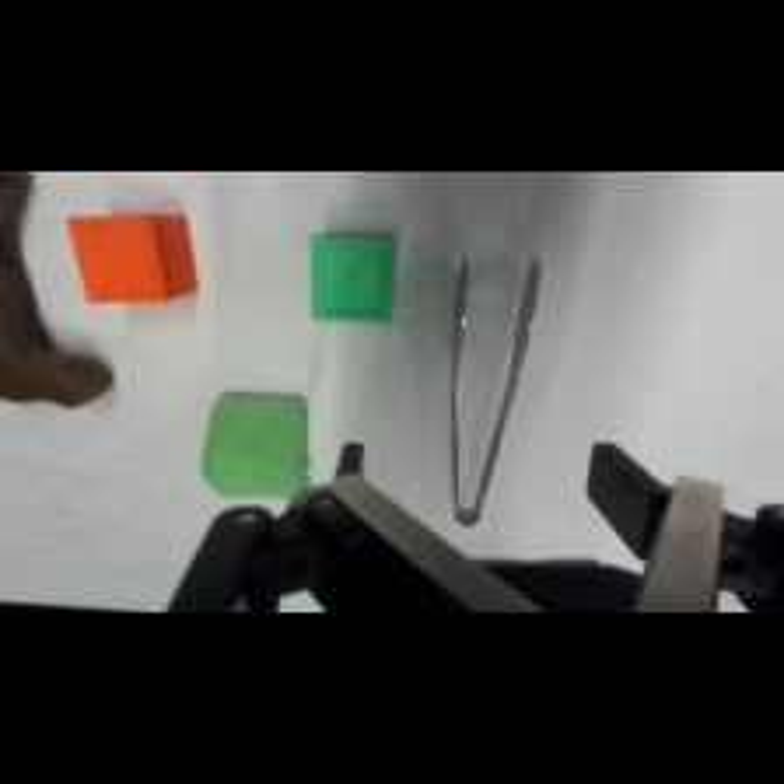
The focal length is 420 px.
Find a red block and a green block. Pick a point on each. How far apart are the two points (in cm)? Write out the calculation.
Red block: pixel (131, 257), depth: about 28.0 cm
Green block: pixel (355, 278), depth: about 28.2 cm
Difference across the image: about 14.8 cm
Depth difference = 28.2 - 28.0 = 0.2 cm
Total distance = sqrt(difference across the image^2 + depth difference^2) = sqrt(14.8^2 + 0.2^2) = 14.8 cm
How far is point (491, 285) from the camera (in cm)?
32.8
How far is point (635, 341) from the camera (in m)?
0.34
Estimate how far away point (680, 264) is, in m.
0.32
